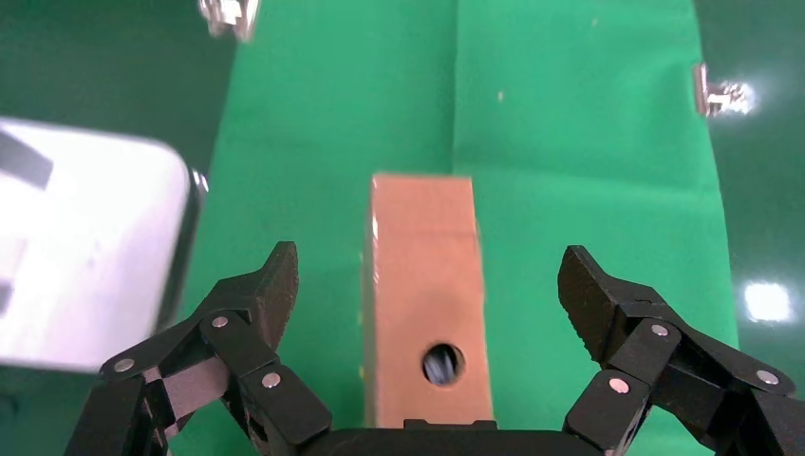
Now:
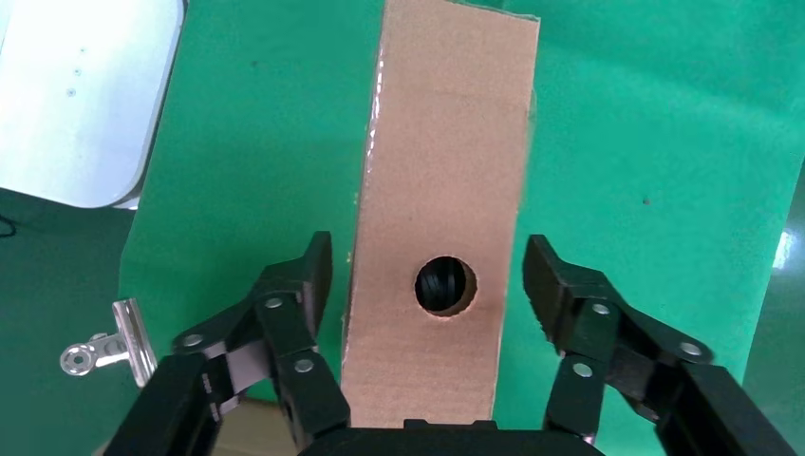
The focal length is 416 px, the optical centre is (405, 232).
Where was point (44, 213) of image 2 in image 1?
[57, 378]
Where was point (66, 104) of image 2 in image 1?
[84, 274]
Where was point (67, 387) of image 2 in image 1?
out of view
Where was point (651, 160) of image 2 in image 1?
[601, 243]
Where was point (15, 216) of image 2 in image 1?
[29, 385]
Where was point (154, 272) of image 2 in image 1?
hidden
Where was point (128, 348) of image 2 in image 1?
out of view
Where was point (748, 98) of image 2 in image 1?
[663, 182]
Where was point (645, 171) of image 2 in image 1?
[598, 253]
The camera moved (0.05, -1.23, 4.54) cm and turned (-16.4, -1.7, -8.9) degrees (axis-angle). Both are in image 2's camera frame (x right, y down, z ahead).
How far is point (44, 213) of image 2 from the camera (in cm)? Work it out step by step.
In image 1: (57, 378)
Lens distortion: small
Without the rotation = (57, 378) rotated by (16.4, 1.7, 8.9) degrees = (82, 202)
Parallax in x = 82 - 44 = 38 px
Pixels from centre = 82 - 405 = -323 px
Depth = (focal length × move right - pixels from centre × move ahead) / parallax = (416 × 0.05 - (-323) × 4.54) / 38 = (20.8 - (-1466.42)) / 38 = 1487.22 / 38 = 39.1 cm
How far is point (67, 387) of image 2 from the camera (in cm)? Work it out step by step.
In image 1: out of view, so can't triangulate
Depth ≈ 38.7 cm
